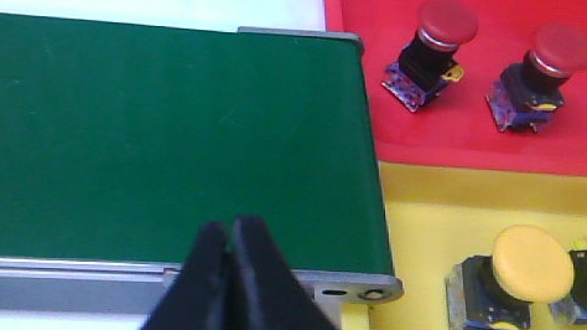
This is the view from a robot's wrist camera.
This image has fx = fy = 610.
**Question:** To tow the yellow button at (533, 267) toward the nearer side edge of the picture, do you pull it right?
**Answer:** yes

**Question:** A hand reaching in from which edge of the photo is less likely to knock the yellow button at (533, 267), left or right?
**Answer:** left

**Question:** To spot the yellow tray at (447, 214) near the end of an edge-to-edge sweep of the photo, should the sweep begin at the right or left edge?
**Answer:** left

**Question:** Would the test x > width / 2 evaluate to true for the yellow tray at (447, 214)?
**Answer:** yes

